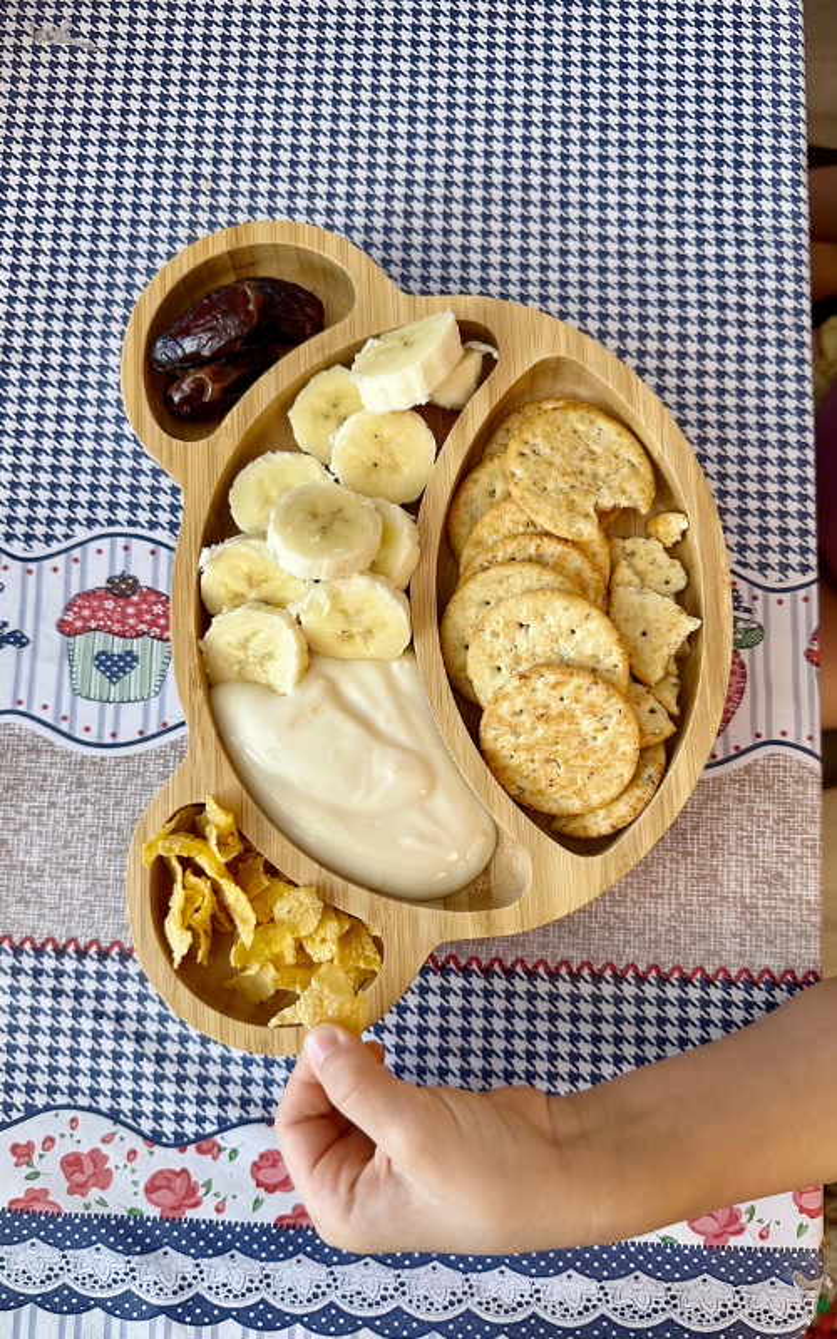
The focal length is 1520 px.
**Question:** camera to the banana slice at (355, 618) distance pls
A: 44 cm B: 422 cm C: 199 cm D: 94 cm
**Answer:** A

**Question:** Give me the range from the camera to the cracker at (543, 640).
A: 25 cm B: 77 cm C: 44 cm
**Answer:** C

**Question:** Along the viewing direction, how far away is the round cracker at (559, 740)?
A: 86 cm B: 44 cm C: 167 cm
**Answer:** B

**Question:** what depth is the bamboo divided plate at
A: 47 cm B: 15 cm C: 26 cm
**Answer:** A

